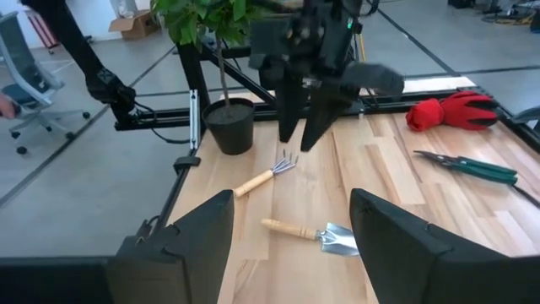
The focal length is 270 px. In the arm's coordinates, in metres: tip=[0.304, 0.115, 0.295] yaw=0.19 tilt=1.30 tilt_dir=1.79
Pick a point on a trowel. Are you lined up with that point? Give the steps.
Trowel: pixel (316, 235)
Going straight down, the gripper lands: below the picture
Error right in the picture ≈ 0.032 m
Error up in the picture ≈ 0.202 m
Picture right, in the arm's axes = (cos(yaw), sin(yaw)) = (cos(0.19), sin(0.19)) = (0.982, 0.189)
Picture up, in the arm's axes = (-sin(yaw), cos(yaw)) = (-0.189, 0.982)
Move = error right × picture right + error up × picture up = 0.032 × (0.982, 0.189) + 0.202 × (-0.189, 0.982) = (-0.007, 0.204) m
Goal = tip + move = (0.304, 0.115) + (-0.007, 0.204) = (0.297, 0.319) m
Length of the move = √((-0.007)² + 0.204²) = 0.204 m
Lined up (within 0.02 m)? 0.204 ≥ 0.02, so no
